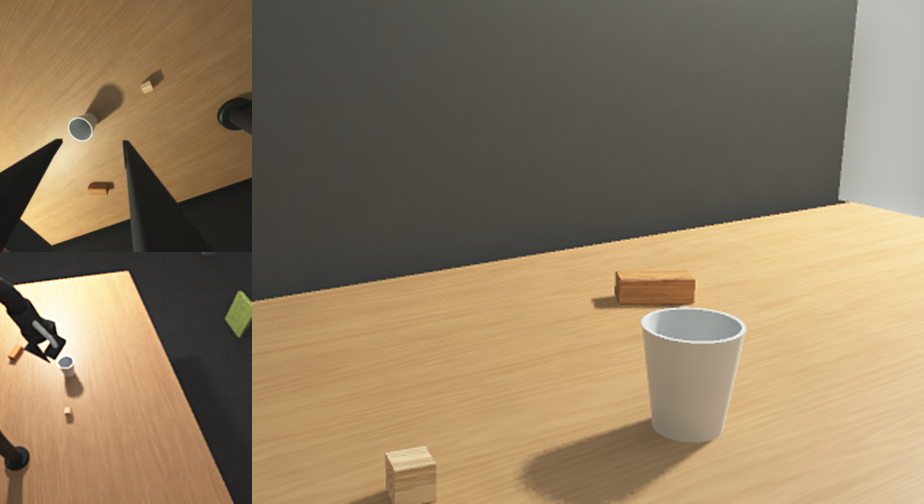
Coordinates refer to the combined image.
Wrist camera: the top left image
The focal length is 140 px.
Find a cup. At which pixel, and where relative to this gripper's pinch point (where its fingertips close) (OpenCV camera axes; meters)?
(82, 126), offset (-0.122, -0.012, 0.340)

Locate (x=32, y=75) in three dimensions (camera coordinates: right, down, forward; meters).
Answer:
(-0.317, -0.170, 0.431)

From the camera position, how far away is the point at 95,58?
1.293ft

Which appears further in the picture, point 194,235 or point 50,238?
point 50,238

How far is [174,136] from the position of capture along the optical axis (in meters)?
0.462

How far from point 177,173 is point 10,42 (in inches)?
28.05

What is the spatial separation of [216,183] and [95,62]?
1.891 ft

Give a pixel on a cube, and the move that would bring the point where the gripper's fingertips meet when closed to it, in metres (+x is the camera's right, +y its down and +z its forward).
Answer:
(146, 87), offset (0.086, -0.123, 0.264)

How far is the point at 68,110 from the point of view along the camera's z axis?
1.530 feet

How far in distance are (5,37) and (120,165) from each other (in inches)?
22.62

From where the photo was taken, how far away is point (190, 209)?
559mm

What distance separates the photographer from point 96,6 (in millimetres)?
347

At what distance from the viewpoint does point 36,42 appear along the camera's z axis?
39.1cm

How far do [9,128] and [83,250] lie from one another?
2.352ft

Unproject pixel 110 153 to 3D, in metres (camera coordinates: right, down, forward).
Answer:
(-0.064, 0.106, 0.517)

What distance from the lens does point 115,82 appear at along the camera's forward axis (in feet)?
1.359

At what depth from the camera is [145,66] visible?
0.391 metres

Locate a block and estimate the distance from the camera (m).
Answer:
(98, 189), 0.555 m

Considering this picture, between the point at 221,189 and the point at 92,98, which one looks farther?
the point at 221,189
